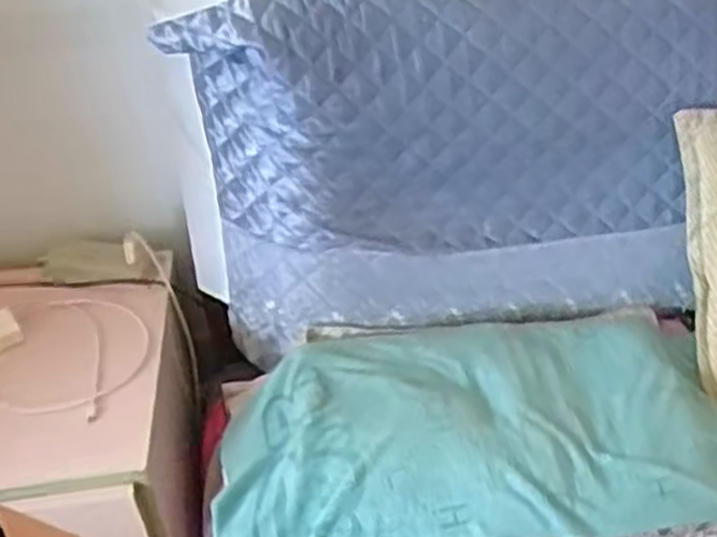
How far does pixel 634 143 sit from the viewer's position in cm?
116.6

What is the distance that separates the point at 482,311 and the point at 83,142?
601 mm

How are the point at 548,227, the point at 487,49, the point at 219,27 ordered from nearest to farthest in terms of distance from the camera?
the point at 219,27 → the point at 487,49 → the point at 548,227

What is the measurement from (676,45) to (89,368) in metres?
0.861

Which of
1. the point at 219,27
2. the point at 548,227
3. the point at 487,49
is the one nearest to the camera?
the point at 219,27

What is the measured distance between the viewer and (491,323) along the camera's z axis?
117.5cm

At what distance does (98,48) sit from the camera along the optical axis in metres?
1.024

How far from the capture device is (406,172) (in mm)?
1099

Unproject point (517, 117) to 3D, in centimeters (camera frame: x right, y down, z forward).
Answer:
(20.9, -19.8, 111.4)

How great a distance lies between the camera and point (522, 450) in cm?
100.3

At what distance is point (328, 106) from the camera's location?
99.6 cm

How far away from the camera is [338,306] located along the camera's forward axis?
3.748 ft

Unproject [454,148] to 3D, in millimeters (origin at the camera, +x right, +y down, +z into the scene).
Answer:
(123, -154, 1100)

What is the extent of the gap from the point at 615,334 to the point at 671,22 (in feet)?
1.392

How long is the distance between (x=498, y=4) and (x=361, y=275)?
38.1 cm

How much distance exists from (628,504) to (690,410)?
16.0 cm

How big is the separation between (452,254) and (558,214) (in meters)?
0.158

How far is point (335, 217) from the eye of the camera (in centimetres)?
110.2

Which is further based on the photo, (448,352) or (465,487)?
(448,352)

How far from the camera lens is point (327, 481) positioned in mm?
988

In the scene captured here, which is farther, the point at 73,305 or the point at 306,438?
the point at 73,305

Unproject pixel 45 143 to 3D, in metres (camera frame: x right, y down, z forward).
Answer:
(-0.438, -0.178, 1.257)
